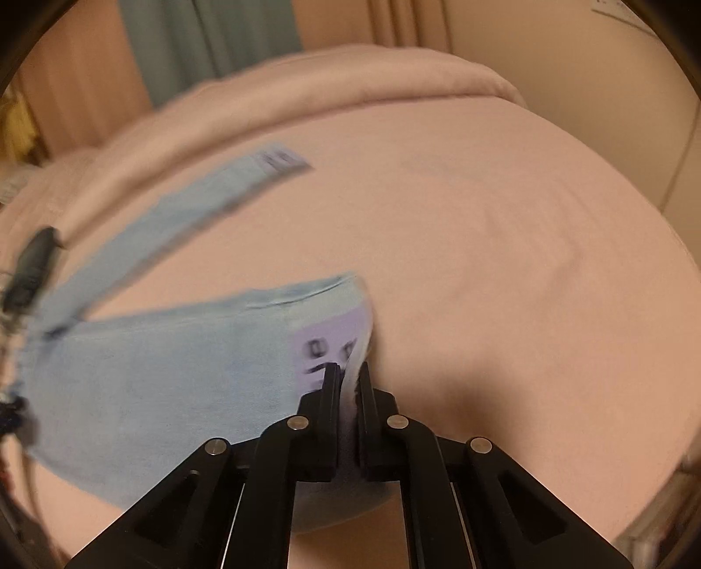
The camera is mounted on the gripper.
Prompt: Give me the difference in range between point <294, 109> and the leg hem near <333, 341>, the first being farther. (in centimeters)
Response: Just about 24.2 cm.

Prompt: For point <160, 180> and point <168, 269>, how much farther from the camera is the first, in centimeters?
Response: Around 17.1 cm, I think.

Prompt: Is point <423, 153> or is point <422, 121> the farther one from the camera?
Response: Point <422, 121>, it's more distant.

